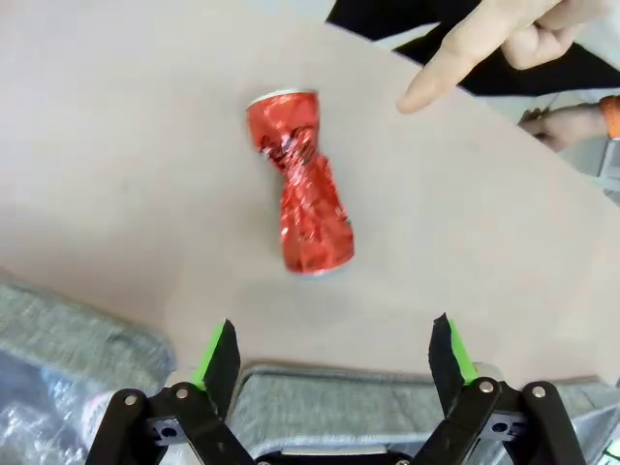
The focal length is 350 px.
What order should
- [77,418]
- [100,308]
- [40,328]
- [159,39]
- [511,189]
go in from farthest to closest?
[511,189]
[100,308]
[159,39]
[40,328]
[77,418]

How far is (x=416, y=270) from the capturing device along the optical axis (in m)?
0.31

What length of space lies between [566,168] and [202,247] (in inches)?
15.54

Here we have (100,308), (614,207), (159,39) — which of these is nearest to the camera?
(159,39)

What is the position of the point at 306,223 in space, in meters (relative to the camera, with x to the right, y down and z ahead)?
(-0.005, -0.009, 0.230)

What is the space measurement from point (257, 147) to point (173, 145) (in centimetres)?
6.4

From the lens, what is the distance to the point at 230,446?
76mm

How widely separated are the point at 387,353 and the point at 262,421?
0.14 m

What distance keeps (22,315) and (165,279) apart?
0.416 ft

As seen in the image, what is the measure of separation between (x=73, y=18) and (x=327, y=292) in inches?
12.80

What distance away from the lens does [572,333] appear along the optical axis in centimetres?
39.4

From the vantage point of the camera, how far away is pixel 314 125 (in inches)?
8.78

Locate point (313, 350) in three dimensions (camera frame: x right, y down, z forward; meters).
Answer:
(-0.001, 0.100, 0.303)

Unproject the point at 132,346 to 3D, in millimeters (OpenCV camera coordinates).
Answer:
(-141, 84, 239)

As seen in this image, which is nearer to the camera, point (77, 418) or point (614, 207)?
point (77, 418)

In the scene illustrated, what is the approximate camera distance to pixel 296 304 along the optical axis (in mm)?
291

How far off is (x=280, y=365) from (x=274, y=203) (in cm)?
14.3

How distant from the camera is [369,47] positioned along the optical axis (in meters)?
0.26

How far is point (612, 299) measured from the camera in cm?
41.1

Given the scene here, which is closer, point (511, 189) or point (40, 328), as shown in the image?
point (40, 328)

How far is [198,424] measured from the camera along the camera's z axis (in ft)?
0.27

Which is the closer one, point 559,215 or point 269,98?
point 269,98

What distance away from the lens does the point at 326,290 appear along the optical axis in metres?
0.29
